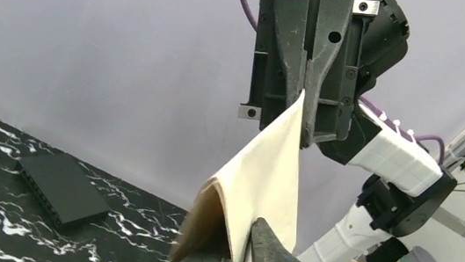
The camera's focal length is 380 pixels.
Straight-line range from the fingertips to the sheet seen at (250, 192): 26 millimetres.
